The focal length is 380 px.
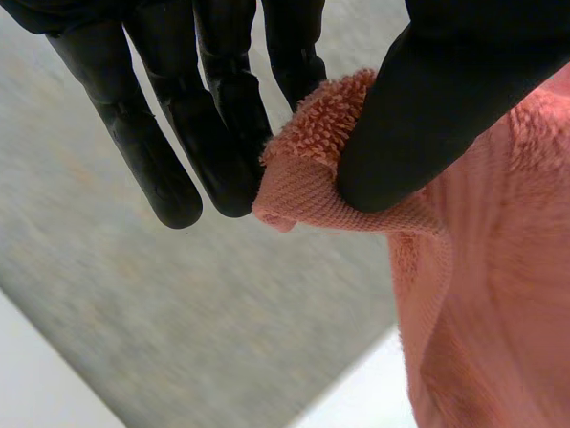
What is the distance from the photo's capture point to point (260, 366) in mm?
679

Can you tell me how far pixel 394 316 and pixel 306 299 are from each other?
0.584ft

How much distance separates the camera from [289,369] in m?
0.687

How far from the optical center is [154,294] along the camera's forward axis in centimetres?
65.3

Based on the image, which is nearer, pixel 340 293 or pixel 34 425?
pixel 34 425

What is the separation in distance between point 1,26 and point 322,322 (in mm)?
763

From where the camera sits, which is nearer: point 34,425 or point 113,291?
point 34,425

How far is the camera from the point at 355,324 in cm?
71.0

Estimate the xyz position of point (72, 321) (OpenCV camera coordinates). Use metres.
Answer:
(-0.365, 0.184, 0.630)

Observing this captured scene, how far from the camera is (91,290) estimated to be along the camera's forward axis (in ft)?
2.088

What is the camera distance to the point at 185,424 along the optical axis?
0.653m

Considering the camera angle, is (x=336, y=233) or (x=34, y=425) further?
(x=336, y=233)

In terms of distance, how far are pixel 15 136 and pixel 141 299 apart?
0.349 meters

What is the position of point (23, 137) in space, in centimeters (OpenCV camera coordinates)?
(-44.6, -13.0, 63.0)

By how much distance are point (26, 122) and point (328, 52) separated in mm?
554

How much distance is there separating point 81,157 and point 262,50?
0.377 m

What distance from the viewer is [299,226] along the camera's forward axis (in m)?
0.699

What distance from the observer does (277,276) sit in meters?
0.690

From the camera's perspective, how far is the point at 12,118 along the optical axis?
628 mm

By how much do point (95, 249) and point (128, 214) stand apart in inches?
3.21

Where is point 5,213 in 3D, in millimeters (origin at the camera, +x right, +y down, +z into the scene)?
(-471, -1, 620)
